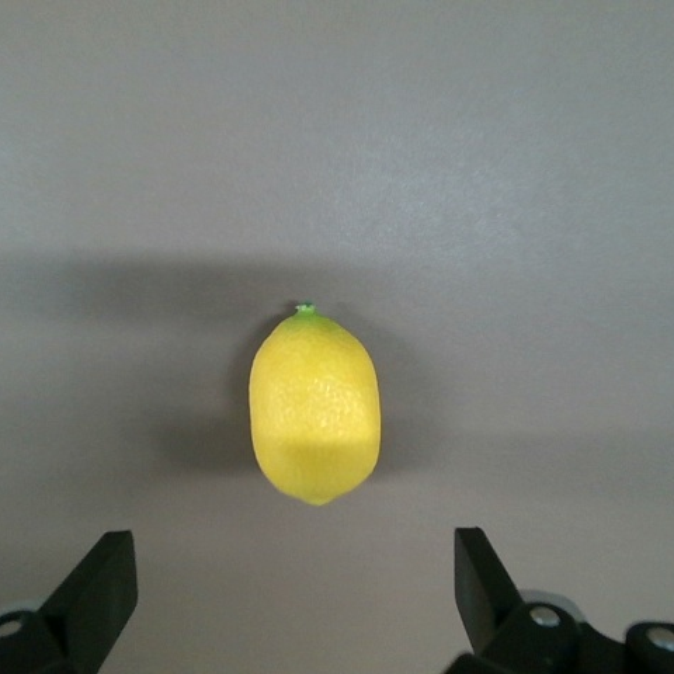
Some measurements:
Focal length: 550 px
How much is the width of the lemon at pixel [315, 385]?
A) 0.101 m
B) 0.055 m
B)
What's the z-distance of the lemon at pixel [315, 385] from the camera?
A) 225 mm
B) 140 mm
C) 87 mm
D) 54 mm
A)
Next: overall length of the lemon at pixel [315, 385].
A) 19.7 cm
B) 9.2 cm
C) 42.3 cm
B)
